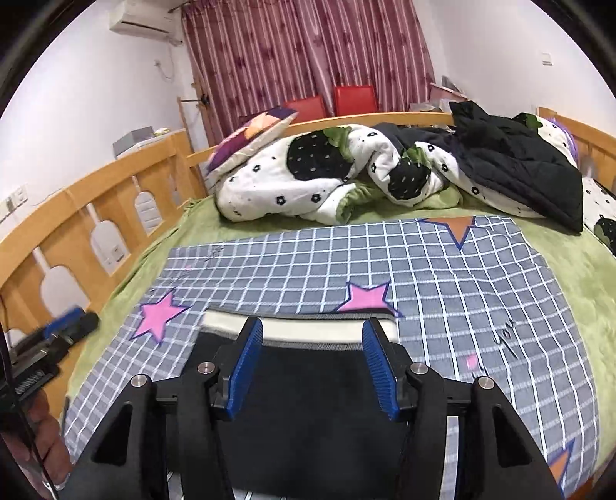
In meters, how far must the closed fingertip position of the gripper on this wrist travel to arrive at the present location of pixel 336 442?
0.175

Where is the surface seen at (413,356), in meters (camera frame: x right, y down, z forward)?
(0.146, 0.137, 0.303)

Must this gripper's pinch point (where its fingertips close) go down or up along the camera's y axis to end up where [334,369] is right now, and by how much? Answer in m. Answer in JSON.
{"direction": "down", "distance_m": 0.093}

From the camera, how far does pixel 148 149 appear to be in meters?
0.731

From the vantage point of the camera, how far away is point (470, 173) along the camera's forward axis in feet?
1.776

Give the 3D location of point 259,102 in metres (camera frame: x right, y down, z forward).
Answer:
(-0.512, -1.537, 1.872)

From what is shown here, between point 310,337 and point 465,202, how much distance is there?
64.2 centimetres

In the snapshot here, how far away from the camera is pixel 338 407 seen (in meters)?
0.230

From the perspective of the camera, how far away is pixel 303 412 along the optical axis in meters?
0.234

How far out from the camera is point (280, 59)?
63.12 inches

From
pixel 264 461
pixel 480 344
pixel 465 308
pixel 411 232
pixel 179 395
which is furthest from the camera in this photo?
pixel 411 232

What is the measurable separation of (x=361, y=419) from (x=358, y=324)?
4.70 inches

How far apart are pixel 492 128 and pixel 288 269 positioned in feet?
2.696

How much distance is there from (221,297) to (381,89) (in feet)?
7.616

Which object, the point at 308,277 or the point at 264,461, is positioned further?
the point at 308,277

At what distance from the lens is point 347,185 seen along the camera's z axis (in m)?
0.615

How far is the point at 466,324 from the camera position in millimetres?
319

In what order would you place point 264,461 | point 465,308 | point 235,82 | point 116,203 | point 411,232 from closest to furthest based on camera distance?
point 264,461, point 465,308, point 411,232, point 116,203, point 235,82

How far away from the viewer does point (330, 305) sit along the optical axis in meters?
0.415

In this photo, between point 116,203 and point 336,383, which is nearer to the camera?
point 336,383

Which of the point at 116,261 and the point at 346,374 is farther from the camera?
the point at 116,261

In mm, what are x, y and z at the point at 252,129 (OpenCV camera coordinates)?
(-190, -421, 653)

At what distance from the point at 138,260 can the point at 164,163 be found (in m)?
0.481

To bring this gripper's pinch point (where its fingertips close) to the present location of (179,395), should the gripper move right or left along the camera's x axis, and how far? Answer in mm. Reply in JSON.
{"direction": "left", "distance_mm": 43}

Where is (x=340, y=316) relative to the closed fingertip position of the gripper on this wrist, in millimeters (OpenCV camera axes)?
(36, 35, 175)

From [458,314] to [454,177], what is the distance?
0.460 metres

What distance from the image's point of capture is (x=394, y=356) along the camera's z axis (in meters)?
0.083
